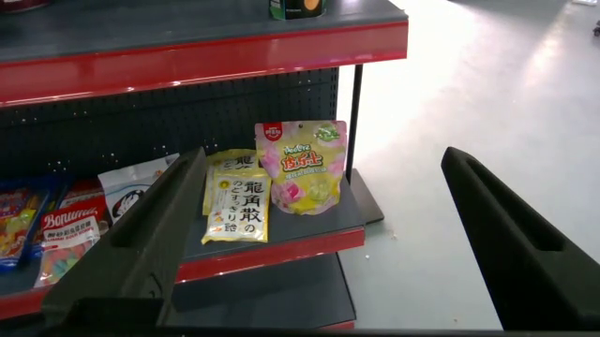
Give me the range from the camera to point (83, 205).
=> 64.1 cm.
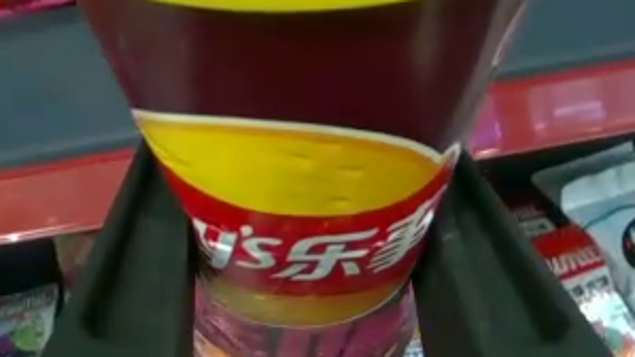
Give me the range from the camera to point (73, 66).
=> 42.1 cm.
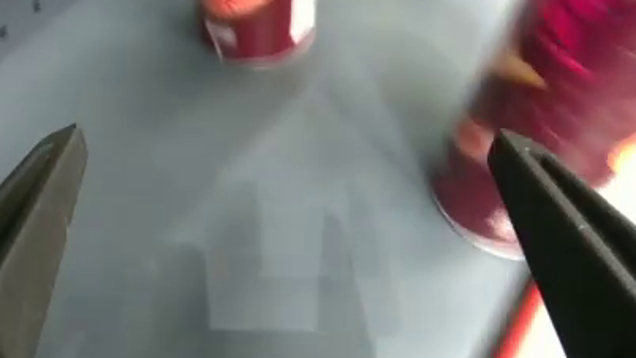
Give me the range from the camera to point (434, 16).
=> 30.8 cm.
